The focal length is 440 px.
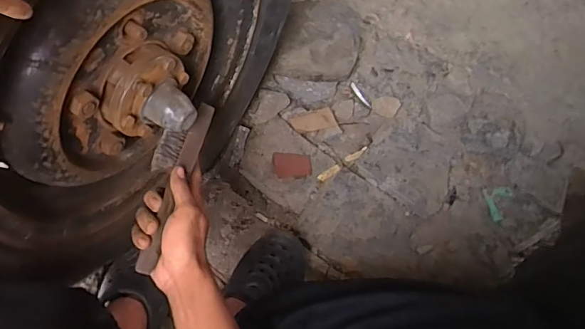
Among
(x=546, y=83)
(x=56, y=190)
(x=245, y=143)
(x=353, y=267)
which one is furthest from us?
(x=546, y=83)

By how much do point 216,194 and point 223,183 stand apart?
0.03 m

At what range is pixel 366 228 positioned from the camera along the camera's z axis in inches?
33.97

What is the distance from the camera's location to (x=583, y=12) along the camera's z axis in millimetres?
1151

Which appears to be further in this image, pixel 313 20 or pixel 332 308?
pixel 313 20

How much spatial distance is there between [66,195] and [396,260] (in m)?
0.57

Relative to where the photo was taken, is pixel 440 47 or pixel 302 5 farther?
pixel 440 47

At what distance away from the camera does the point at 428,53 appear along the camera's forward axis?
1.08 metres

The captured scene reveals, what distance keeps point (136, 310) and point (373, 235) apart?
0.45m

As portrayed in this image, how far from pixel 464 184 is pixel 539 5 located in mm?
579

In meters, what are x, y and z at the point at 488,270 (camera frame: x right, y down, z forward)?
(0.357, 0.193, 0.806)

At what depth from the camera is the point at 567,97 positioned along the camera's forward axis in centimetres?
100.7

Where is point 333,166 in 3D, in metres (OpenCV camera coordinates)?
(0.086, 0.004, 0.926)

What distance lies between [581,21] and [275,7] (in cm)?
88.5

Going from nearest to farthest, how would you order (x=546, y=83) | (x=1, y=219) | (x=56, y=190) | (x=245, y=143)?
(x=1, y=219) < (x=56, y=190) < (x=245, y=143) < (x=546, y=83)

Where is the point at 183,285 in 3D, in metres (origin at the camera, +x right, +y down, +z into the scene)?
(-0.118, 0.131, 0.478)

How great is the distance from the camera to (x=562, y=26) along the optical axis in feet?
3.61

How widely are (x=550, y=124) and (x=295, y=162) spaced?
1.879 ft

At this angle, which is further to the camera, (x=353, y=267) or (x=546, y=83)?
(x=546, y=83)

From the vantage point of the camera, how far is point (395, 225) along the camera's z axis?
2.844 feet

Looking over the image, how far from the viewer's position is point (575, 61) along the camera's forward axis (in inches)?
41.03

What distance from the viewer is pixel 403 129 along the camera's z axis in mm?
974

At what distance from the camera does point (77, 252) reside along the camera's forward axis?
23.85 inches
